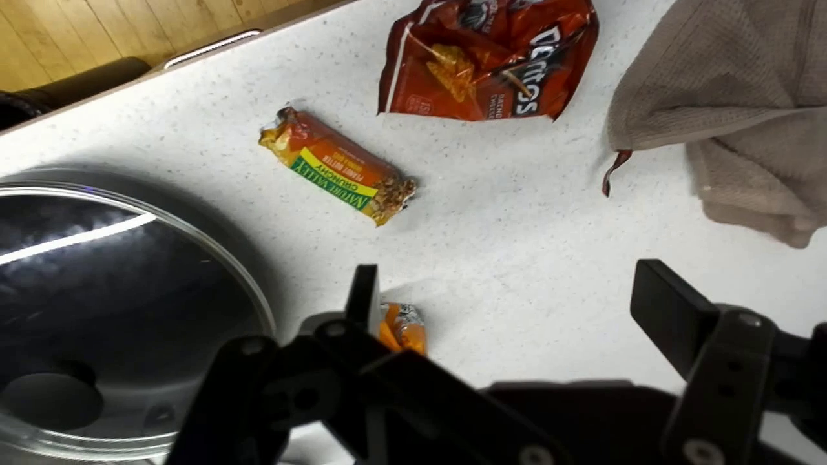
Give your best guess for how wide the Nature Valley bar is. Report lengths in centimeters. Tell me briefly.
The Nature Valley bar: about 4.3 cm.
The Nature Valley bar length in centimeters? Tell me briefly.
That's around 11.7 cm.
What distance is there between the counter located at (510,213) and the Nature Valley bar located at (339,169) in centimeters? Tell me briefly.
Close to 16.4 cm.
